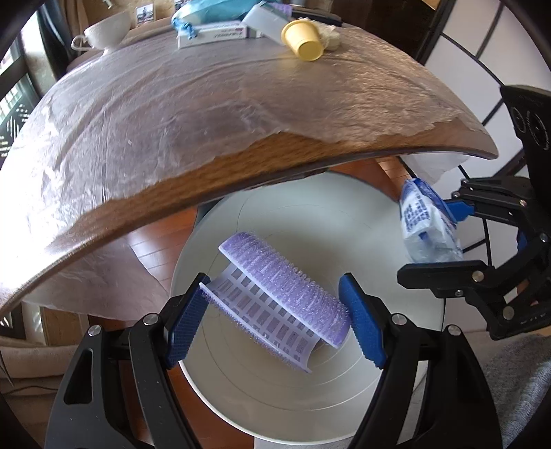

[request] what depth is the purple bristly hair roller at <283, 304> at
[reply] 8.1 centimeters
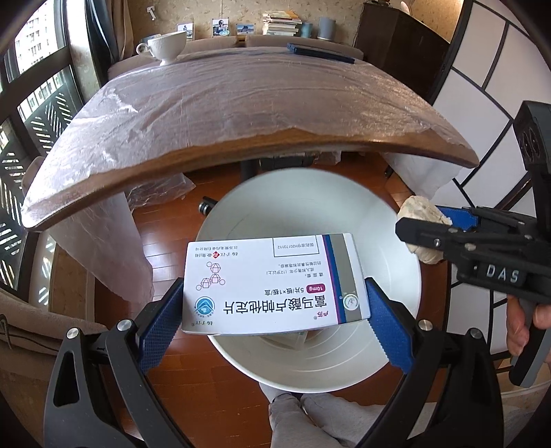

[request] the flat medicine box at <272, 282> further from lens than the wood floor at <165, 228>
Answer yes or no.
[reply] no
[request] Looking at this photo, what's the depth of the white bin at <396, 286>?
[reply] 24.2 centimeters
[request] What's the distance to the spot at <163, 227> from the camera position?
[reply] 100.3 centimeters
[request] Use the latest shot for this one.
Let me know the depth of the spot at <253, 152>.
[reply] 16.2 centimeters
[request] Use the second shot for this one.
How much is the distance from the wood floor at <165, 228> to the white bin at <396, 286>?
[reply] 105.5 centimeters
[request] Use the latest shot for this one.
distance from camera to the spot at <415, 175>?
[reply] 41.2 centimeters
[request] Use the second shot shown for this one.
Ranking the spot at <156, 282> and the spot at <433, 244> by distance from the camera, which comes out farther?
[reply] the spot at <156, 282>
